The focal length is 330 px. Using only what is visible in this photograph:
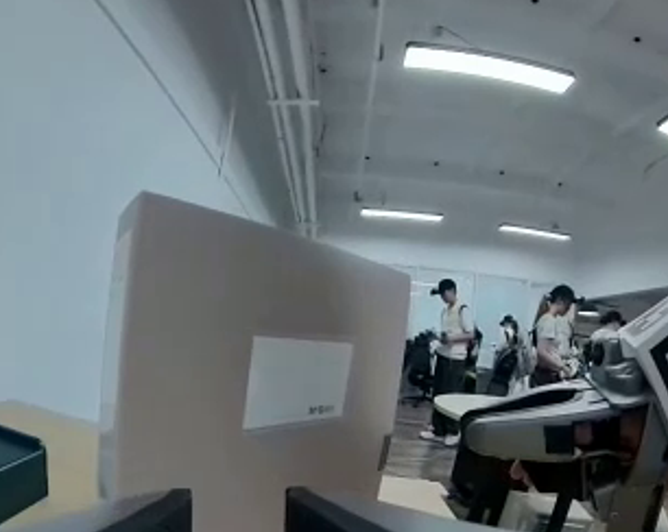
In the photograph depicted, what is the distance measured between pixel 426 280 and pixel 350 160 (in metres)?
2.179

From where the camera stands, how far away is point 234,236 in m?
0.169

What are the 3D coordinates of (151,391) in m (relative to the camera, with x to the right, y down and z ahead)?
(-0.082, 0.057, 0.128)

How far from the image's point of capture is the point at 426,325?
17.326ft

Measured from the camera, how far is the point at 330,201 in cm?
544.1

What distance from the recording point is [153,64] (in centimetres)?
127.8

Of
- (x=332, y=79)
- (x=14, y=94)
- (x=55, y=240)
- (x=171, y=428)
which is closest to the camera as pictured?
(x=171, y=428)

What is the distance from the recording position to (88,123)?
871 mm

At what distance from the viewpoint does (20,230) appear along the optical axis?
606 millimetres

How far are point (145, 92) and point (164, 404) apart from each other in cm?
154.5

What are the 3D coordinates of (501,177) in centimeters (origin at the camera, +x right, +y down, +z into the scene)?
(262.2, -140.3, 524.7)

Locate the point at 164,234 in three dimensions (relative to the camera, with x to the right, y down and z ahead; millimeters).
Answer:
(-77, -17, 141)

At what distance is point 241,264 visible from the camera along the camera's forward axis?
0.560ft

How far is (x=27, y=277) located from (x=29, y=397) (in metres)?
0.345

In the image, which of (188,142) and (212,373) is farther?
(188,142)

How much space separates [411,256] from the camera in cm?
545.2

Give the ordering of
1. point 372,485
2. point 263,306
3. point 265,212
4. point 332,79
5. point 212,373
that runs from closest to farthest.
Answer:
point 212,373 → point 263,306 → point 372,485 → point 332,79 → point 265,212

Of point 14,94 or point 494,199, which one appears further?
point 494,199

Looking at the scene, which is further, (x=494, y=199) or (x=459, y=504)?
(x=494, y=199)

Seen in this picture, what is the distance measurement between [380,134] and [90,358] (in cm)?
440.3

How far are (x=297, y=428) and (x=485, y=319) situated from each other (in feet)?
18.993

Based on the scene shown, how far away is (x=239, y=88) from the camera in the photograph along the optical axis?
104.05 inches

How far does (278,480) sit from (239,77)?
3157 millimetres
